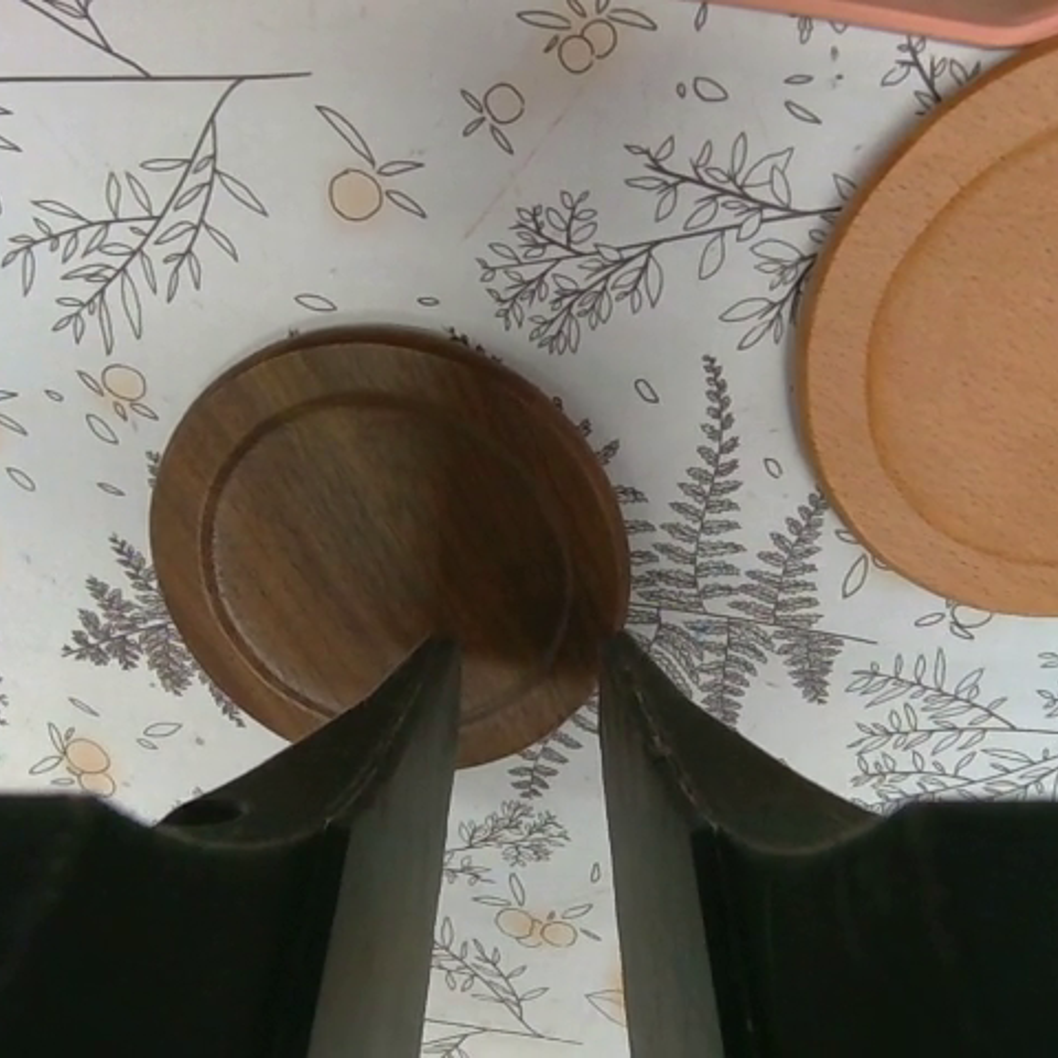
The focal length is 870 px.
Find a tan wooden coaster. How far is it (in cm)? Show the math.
Pixel: (1023, 329)
Edge pixels: (1019, 58), (1019, 611)
Span in pixels = 611 - 58 = 553 px
True span ≈ 8.6 cm
Depth = focal length × true span / span in pixels = 870 × 8.6 / 553 = 13.5 cm
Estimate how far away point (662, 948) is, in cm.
7.6
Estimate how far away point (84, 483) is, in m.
0.166
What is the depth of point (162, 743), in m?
0.190
